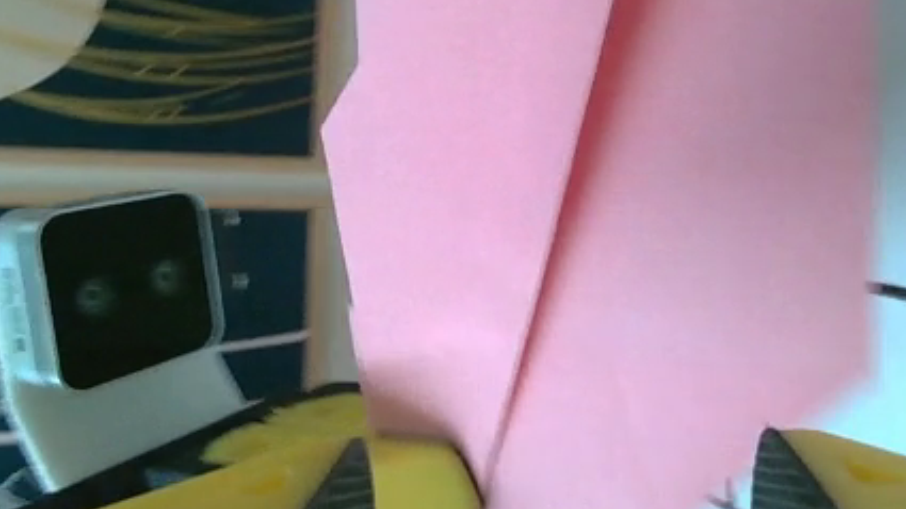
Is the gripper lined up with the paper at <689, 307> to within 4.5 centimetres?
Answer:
yes
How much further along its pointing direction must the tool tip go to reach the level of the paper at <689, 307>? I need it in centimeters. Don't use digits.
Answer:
four centimetres
